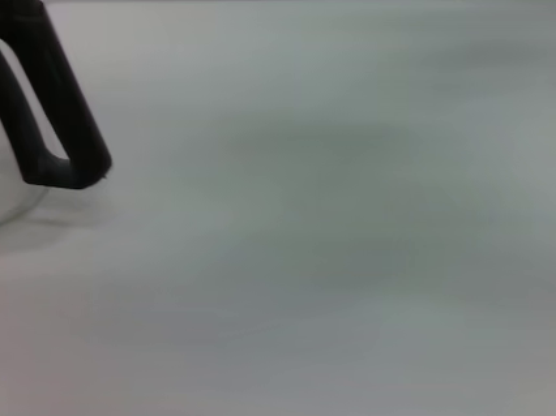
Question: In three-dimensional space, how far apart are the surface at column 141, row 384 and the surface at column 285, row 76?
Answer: Straight line: 306 mm.

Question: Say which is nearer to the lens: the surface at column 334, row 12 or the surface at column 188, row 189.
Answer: It's the surface at column 188, row 189.

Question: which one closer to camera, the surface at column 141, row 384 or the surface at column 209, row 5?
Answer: The surface at column 141, row 384 is closest.

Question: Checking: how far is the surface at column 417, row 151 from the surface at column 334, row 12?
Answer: approx 279 mm

